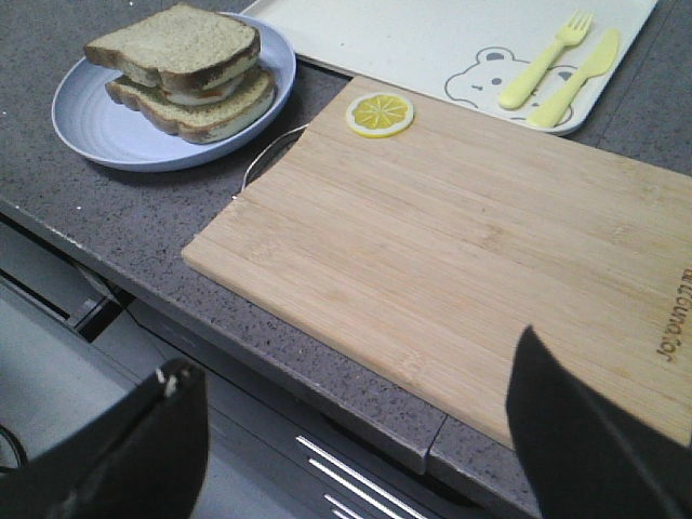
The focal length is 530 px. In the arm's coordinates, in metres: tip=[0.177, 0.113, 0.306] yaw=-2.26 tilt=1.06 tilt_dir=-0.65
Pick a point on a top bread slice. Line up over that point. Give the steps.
Top bread slice: pixel (186, 49)
Where the gripper would land: below the picture
Error right in the picture ≈ -0.149 m
Error up in the picture ≈ 0.385 m
Picture right, in the arm's axes = (cos(yaw), sin(yaw)) = (cos(-2.26), sin(-2.26)) = (-0.636, -0.772)
Picture up, in the arm's axes = (-sin(yaw), cos(yaw)) = (0.772, -0.636)
Move = error right · picture right + error up · picture up = -0.149 · (-0.636, -0.772) + 0.385 · (0.772, -0.636) = (0.392, -0.130) m
Target = tip + move = (0.177, 0.113) + (0.392, -0.130) = (0.569, -0.017) m
Length of the move = √(0.392² + (-0.130)²) = 0.413 m
Lined up before the move (within 0.02 m)? 0.413 ≥ 0.02, so no
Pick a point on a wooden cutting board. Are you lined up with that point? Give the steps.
Wooden cutting board: pixel (412, 249)
Where the gripper would land: below the picture
Error right in the picture ≈ 0.029 m
Error up in the picture ≈ 0.185 m
Picture right, in the arm's axes = (cos(yaw), sin(yaw)) = (cos(-2.26), sin(-2.26)) = (-0.636, -0.772)
Picture up, in the arm's axes = (-sin(yaw), cos(yaw)) = (0.772, -0.636)
Move = error right · picture right + error up · picture up = 0.029 · (-0.636, -0.772) + 0.185 · (0.772, -0.636) = (0.124, -0.140) m
Target = tip + move = (0.177, 0.113) + (0.124, -0.140) = (0.301, -0.027) m
Length of the move = √(0.124² + (-0.140)²) = 0.187 m
Lined up (within 0.02 m)? 0.187 ≥ 0.02, so no
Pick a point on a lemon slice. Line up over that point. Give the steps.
Lemon slice: pixel (378, 114)
Where the gripper would land: below the picture
Error right in the picture ≈ 0.014 m
Error up in the picture ≈ 0.329 m
Picture right, in the arm's axes = (cos(yaw), sin(yaw)) = (cos(-2.26), sin(-2.26)) = (-0.636, -0.772)
Picture up, in the arm's axes = (-sin(yaw), cos(yaw)) = (0.772, -0.636)
Move = error right · picture right + error up · picture up = 0.014 · (-0.636, -0.772) + 0.329 · (0.772, -0.636) = (0.245, -0.220) m
Target = tip + move = (0.177, 0.113) + (0.245, -0.220) = (0.422, -0.107) m
Length of the move = √(0.245² + (-0.220)²) = 0.329 m
Lined up before the move (within 0.02 m)? 0.329 ≥ 0.02, so no
